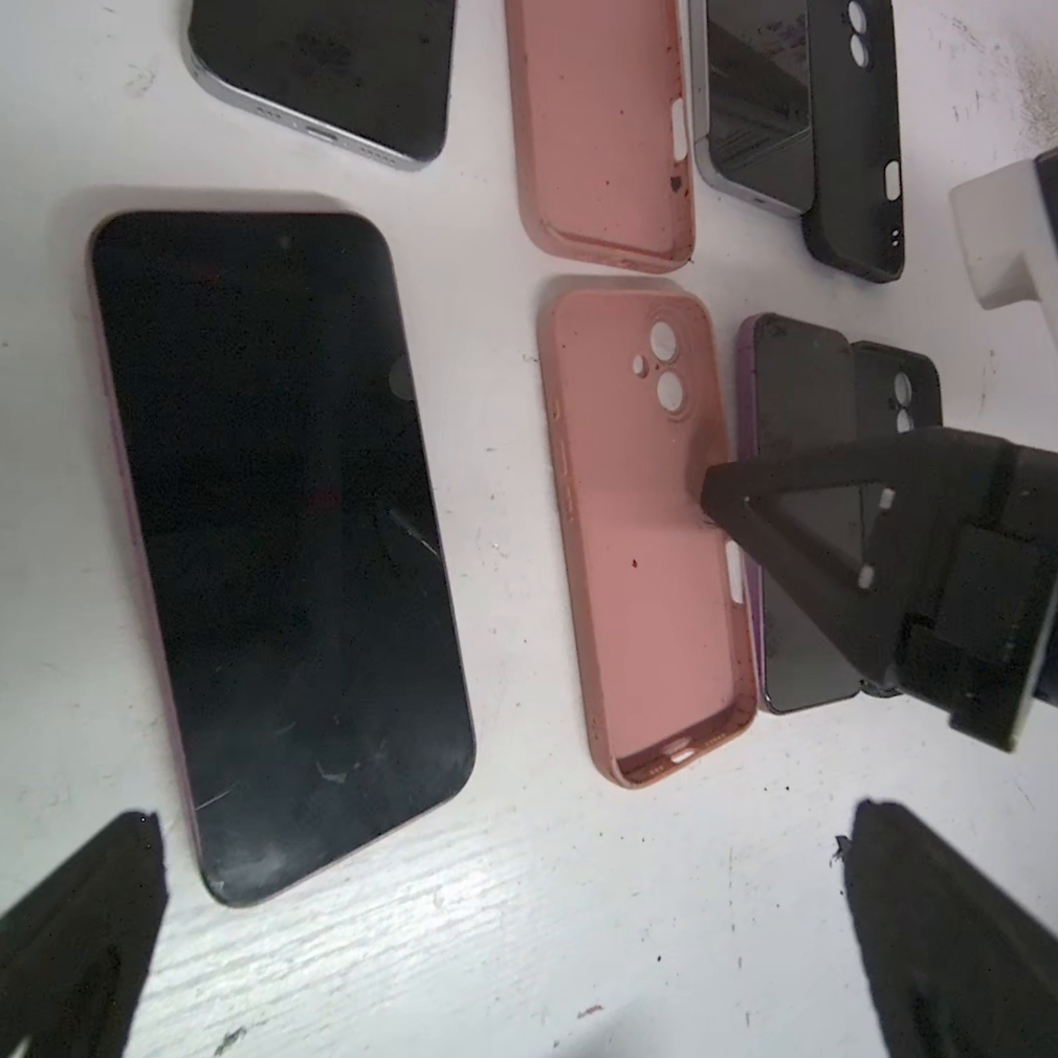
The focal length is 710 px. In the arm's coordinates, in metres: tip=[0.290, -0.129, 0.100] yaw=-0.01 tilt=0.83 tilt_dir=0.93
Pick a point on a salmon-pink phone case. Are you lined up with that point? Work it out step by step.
Salmon-pink phone case: pixel (626, 342)
Spot straight below the gripper: (299, 733)
Offset right in the image ≈ 0.111 m
Offset up in the image ≈ 0.109 m
Image right, in the arm's axes = (cos(yaw), sin(yaw)) = (cos(-0.01), sin(-0.01)) = (1.000, -0.010)
Image up, in the arm's axes = (-sin(yaw), cos(yaw)) = (0.010, 1.000)
Move = offset right * image right + offset up * image up = 0.111 * (1.000, -0.010) + 0.109 * (0.010, 1.000) = (0.112, 0.108) m
Target = tip + move = (0.290, -0.129) + (0.112, 0.108) = (0.402, -0.021) m
Distance to move = sqrt(0.112^2 + 0.108^2) = 0.156 m
Lined up (within 0.02 m)? 0.156 >= 0.02, so no
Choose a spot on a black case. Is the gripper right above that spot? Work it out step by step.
Black case: pixel (857, 132)
Spot straight below the gripper: (299, 733)
Offset right in the image ≈ 0.270 m
Offset up in the image ≈ 0.239 m
Image right, in the arm's axes = (cos(yaw), sin(yaw)) = (cos(-0.01), sin(-0.01)) = (1.000, -0.010)
Image up, in the arm's axes = (-sin(yaw), cos(yaw)) = (0.010, 1.000)
Move = offset right * image right + offset up * image up = 0.270 * (1.000, -0.010) + 0.239 * (0.010, 1.000) = (0.272, 0.236) m
Target = tip + move = (0.290, -0.129) + (0.272, 0.236) = (0.562, 0.107) m
Distance to move = sqrt(0.272^2 + 0.236^2) = 0.360 m
Lined up (within 0.02 m)? 0.360 >= 0.02, so no
